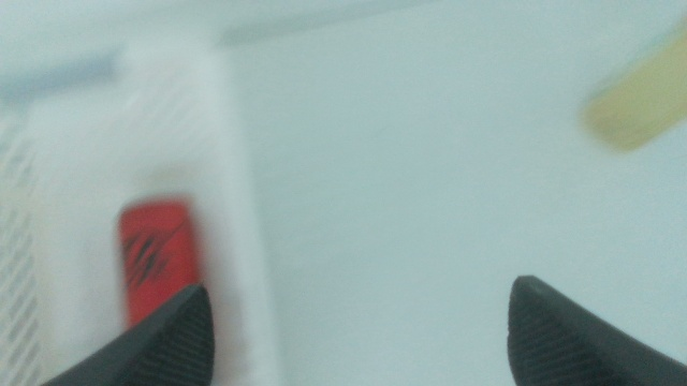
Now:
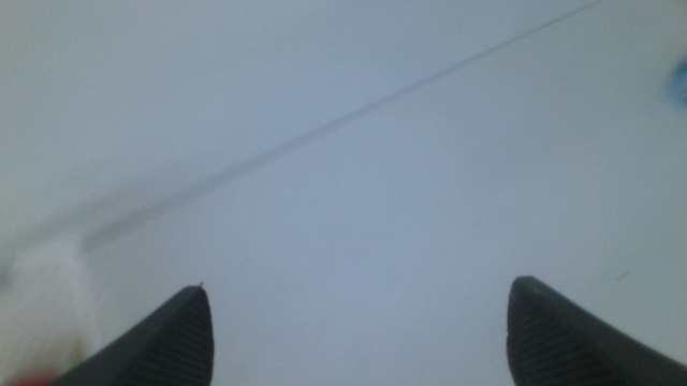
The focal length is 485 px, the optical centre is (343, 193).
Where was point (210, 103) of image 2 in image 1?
out of view
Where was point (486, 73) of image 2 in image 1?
out of view
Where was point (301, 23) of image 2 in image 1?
out of view
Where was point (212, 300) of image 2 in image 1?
[329, 179]
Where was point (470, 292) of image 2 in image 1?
[658, 248]
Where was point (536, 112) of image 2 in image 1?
out of view
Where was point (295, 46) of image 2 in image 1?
out of view
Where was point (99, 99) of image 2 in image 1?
out of view
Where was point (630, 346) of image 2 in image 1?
on the gripper
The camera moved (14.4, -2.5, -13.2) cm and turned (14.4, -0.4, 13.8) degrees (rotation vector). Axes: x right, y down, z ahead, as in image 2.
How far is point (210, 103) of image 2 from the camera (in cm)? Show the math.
In image 1: out of view, so can't triangulate
Estimated depth ≈ 51.2 cm
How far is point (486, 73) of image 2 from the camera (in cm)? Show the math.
In image 1: out of view, so can't triangulate
Estimated depth ≈ 68.5 cm
